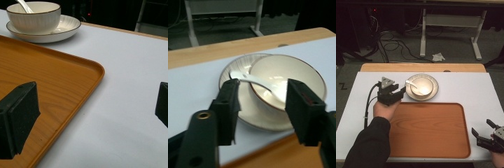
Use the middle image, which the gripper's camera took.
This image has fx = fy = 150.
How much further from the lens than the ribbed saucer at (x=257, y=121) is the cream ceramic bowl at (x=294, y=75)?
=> around 1.5 inches
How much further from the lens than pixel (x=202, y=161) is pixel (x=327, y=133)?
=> around 0.8 inches
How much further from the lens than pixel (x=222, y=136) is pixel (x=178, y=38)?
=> around 58.9 inches
